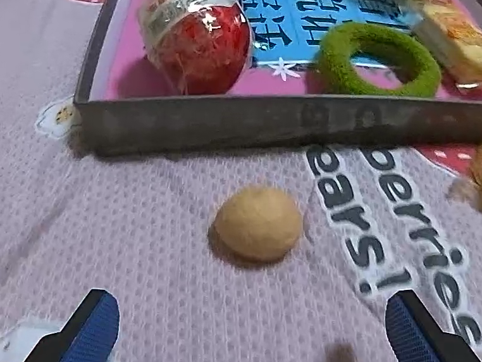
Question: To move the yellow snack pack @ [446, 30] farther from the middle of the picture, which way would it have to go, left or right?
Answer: right

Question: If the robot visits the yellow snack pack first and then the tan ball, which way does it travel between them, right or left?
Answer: left

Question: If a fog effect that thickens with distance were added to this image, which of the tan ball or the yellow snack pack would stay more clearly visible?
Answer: the tan ball

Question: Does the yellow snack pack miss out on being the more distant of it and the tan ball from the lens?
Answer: no

